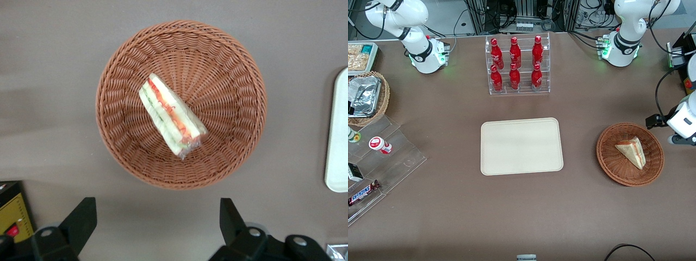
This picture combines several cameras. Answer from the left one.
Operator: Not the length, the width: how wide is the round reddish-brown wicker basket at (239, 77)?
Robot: 287 mm
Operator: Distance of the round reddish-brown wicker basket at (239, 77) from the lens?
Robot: 366 mm
